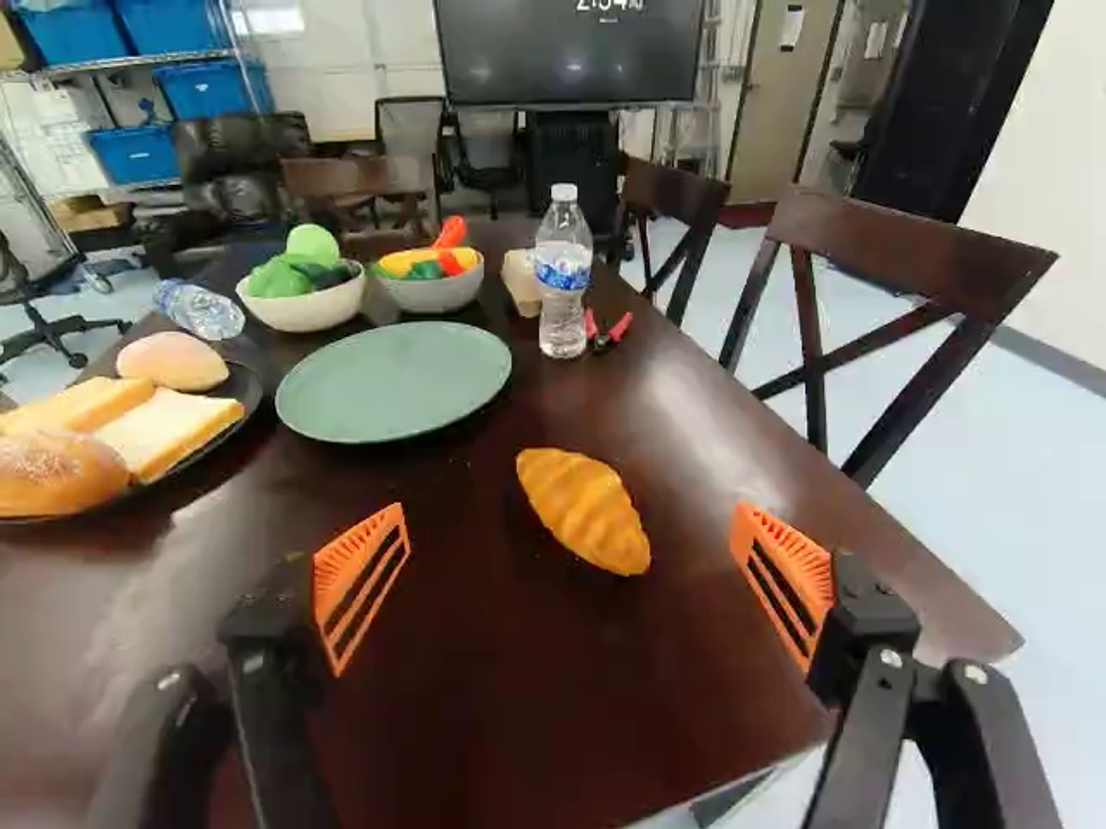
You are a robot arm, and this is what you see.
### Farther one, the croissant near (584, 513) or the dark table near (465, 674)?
The croissant

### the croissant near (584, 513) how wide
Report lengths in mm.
About 64 mm

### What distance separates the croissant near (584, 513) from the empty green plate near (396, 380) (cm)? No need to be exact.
About 32 cm

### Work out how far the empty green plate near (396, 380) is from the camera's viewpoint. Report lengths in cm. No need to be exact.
About 49 cm

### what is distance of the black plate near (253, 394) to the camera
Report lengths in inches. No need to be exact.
About 18 in

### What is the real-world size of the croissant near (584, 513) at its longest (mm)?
About 109 mm

